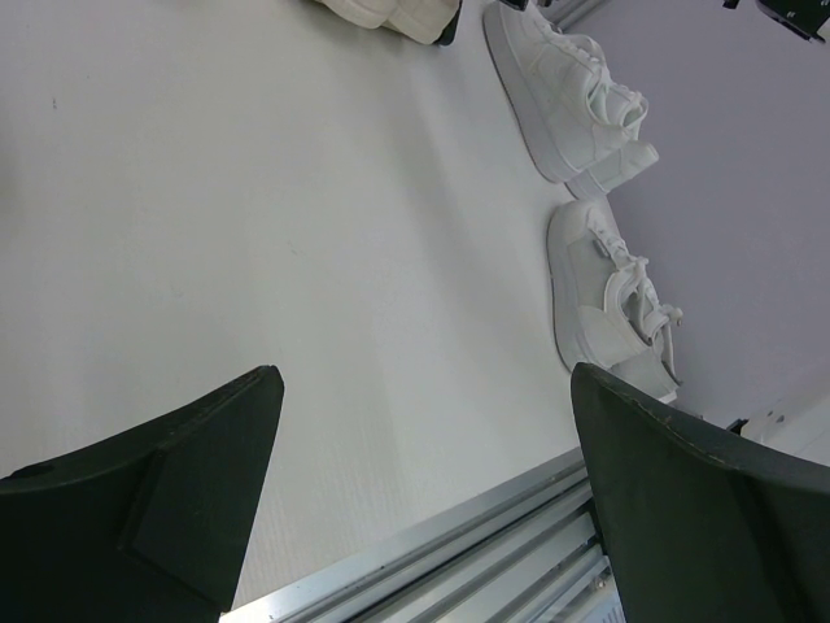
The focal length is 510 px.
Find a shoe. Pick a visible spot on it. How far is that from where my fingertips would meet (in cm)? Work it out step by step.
Where the fingertips would meet: at (425, 377), depth ≈ 14.9 cm
Shoe: at (554, 74), depth ≈ 63.5 cm
Ahead = object depth - fingertip depth = 63.5 - 14.9 = 48.6 cm
Right of the fingertips ≈ 16.6 cm
Down from the fingertips ≈ -31.9 cm
Straight-line distance = √(ahead² + right² + down²) = √(48.6² + 16.6² + (-31.9)²) = 60.5 cm
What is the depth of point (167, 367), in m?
0.263
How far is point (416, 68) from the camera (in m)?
0.531
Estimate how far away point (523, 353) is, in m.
0.501
